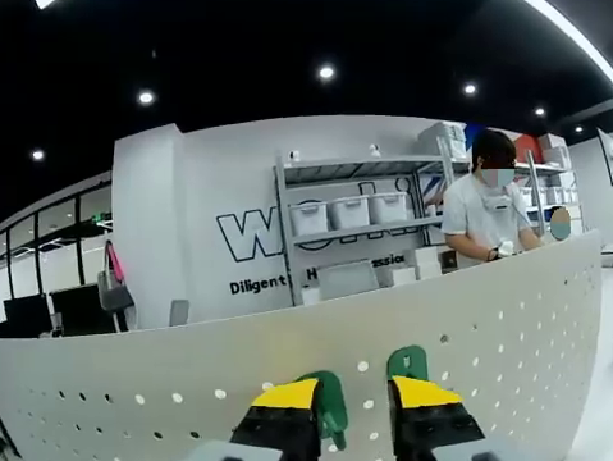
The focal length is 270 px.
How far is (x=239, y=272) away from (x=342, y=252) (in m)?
0.999

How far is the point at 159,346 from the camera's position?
4.49 inches

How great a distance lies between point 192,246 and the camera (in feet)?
7.948

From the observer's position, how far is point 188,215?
8.019 feet

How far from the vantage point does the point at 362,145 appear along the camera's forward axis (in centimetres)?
278.8

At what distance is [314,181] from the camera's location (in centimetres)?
250.0

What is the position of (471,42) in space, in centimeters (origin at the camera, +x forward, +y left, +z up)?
(189.8, -156.2, 200.7)

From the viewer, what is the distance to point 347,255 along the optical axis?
260.5 cm

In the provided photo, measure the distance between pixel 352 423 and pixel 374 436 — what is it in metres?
0.019

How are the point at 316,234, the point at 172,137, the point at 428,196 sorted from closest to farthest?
the point at 316,234 < the point at 172,137 < the point at 428,196

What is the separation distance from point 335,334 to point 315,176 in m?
2.276

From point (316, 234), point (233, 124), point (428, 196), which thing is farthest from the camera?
point (428, 196)

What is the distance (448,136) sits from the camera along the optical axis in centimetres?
234.2

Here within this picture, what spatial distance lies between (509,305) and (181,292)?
2.442 m

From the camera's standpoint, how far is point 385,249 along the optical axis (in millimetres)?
2665

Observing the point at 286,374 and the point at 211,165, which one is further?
the point at 211,165

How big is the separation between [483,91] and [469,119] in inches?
22.92

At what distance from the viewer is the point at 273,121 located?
2.677m

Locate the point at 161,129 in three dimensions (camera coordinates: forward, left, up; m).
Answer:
(2.283, 1.462, 1.001)

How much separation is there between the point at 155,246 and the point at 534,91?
4.954 m

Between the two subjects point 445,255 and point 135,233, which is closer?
point 135,233

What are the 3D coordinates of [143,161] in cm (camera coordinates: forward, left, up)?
(221.0, 158.3, 67.4)

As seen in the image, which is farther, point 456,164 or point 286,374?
point 456,164
